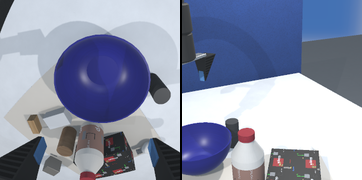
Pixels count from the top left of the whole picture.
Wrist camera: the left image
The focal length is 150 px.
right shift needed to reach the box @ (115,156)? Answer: Yes
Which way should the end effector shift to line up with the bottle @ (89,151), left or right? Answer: Left
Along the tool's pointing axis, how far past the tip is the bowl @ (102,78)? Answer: 0.190 m
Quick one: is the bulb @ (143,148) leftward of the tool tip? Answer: No
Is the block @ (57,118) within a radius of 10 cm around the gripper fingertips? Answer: No
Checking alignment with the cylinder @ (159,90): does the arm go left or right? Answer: Right
